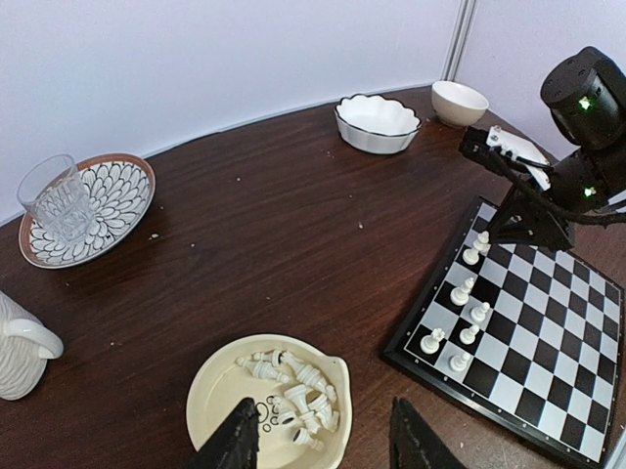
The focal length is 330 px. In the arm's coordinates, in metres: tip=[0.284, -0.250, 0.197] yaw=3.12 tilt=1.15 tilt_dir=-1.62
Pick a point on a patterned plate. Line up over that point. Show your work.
Patterned plate: pixel (118, 180)
Going straight down, the gripper lands at: (309, 456)
Offset right in the image ≈ -0.287 m
Offset up in the image ≈ 0.311 m
Image right, in the arm's axes = (cos(yaw), sin(yaw)) = (cos(3.12), sin(3.12)) = (-1.000, 0.022)
Image up, in the arm's axes = (-sin(yaw), cos(yaw)) = (-0.022, -1.000)
Move = offset right * image right + offset up * image up = -0.287 * (-1.000, 0.022) + 0.311 * (-0.022, -1.000) = (0.280, -0.317) m
New position = tip + move = (0.284, -0.250) + (0.280, -0.317) = (0.564, -0.567) m
Length of the move = sqrt(0.280^2 + (-0.317)^2) = 0.423 m
Lined up to begin with (within 0.02 m)? 0.423 >= 0.02, so no
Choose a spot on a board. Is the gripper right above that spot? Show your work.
Board: pixel (542, 373)
Going straight down, the gripper lands at: (309, 456)
Offset right in the image ≈ 0.233 m
Offset up in the image ≈ 0.058 m
Image right, in the arm's axes = (cos(yaw), sin(yaw)) = (cos(3.12), sin(3.12)) = (-1.000, 0.022)
Image up, in the arm's axes = (-sin(yaw), cos(yaw)) = (-0.022, -1.000)
Move = offset right * image right + offset up * image up = 0.233 * (-1.000, 0.022) + 0.058 * (-0.022, -1.000) = (-0.234, -0.053) m
New position = tip + move = (0.284, -0.250) + (-0.234, -0.053) = (0.050, -0.303) m
Length of the move = sqrt((-0.234)^2 + (-0.053)^2) = 0.240 m
Lined up (within 0.02 m)? 0.240 >= 0.02, so no
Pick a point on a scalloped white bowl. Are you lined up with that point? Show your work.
Scalloped white bowl: pixel (377, 136)
Going straight down, the gripper lands at: (309, 456)
Offset right in the image ≈ 0.081 m
Offset up in the image ≈ 0.398 m
Image right, in the arm's axes = (cos(yaw), sin(yaw)) = (cos(3.12), sin(3.12)) = (-1.000, 0.022)
Image up, in the arm's axes = (-sin(yaw), cos(yaw)) = (-0.022, -1.000)
Move = offset right * image right + offset up * image up = 0.081 * (-1.000, 0.022) + 0.398 * (-0.022, -1.000) = (-0.090, -0.396) m
New position = tip + move = (0.284, -0.250) + (-0.090, -0.396) = (0.194, -0.646) m
Length of the move = sqrt((-0.090)^2 + (-0.396)^2) = 0.406 m
Lined up (within 0.02 m)? 0.406 >= 0.02, so no
